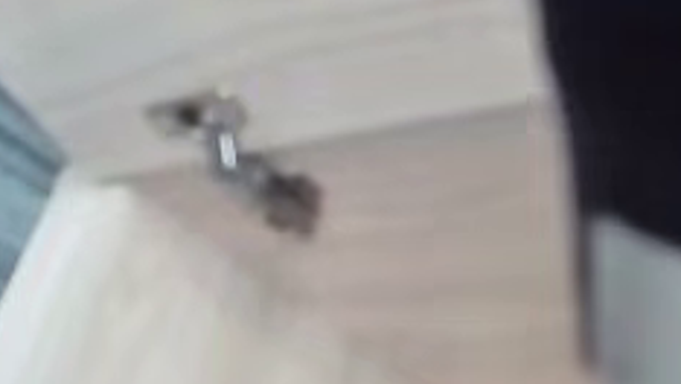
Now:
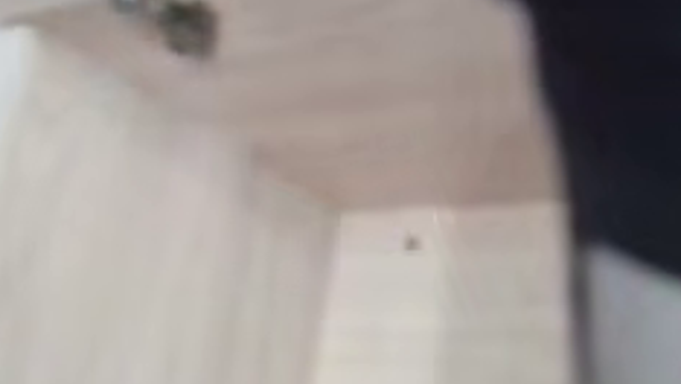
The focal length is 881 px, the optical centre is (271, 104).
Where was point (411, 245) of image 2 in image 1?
out of view
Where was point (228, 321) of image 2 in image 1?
out of view
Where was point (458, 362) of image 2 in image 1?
out of view
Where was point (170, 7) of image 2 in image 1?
[272, 179]
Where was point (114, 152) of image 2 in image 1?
[203, 326]
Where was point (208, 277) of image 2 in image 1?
out of view
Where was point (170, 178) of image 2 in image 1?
[260, 359]
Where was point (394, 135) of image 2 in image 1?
[513, 334]
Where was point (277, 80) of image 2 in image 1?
[385, 262]
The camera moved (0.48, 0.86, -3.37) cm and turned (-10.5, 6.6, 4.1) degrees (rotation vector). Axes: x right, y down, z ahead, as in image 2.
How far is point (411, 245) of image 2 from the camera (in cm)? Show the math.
Match in image 1: out of view, so can't triangulate
Depth by eye ~ 70.0 cm
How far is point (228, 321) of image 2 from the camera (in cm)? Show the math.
Match in image 1: out of view, so can't triangulate
Depth by eye ~ 63.0 cm
